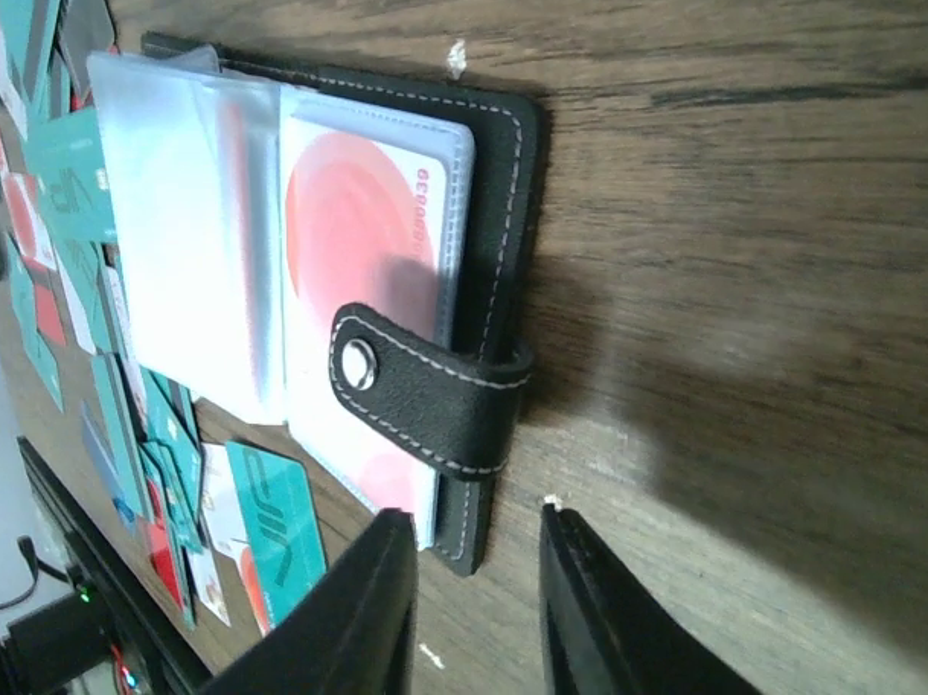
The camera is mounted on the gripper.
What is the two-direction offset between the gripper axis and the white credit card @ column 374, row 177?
2.1 cm left and 4.9 cm up
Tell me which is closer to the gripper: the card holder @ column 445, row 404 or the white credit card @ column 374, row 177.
the card holder
